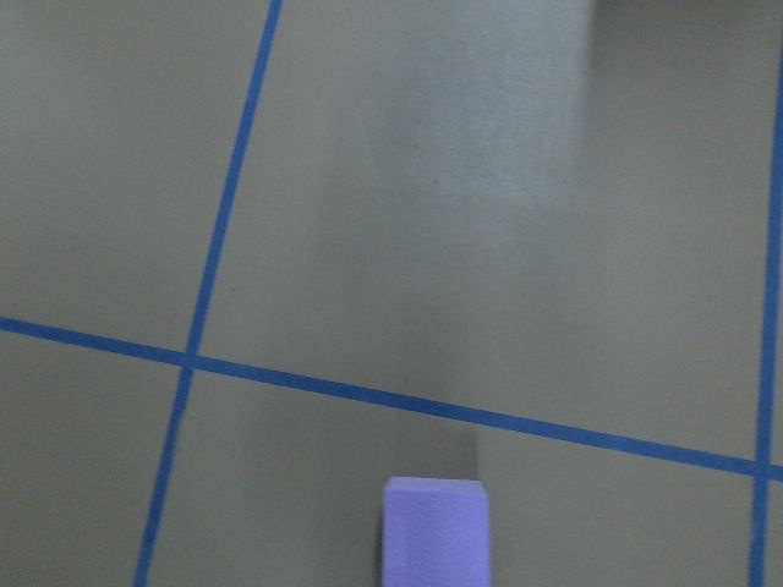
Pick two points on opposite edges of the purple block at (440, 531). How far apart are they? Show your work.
Real span: about 6.2 cm
Edge pixels: (383, 531), (488, 531)
Span in the image = 488 - 383 = 105 px
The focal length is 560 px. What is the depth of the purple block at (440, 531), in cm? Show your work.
Distance = focal length * real span / span in the image = 560 * 6.2 / 105 = 33.1 cm
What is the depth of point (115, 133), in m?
0.454
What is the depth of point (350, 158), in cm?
44.1
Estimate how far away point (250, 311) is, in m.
0.424
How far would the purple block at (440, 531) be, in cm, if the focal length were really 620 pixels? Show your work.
Distance = focal length * real span / span in the image = 620 * 6.2 / 105 = 36.6 cm
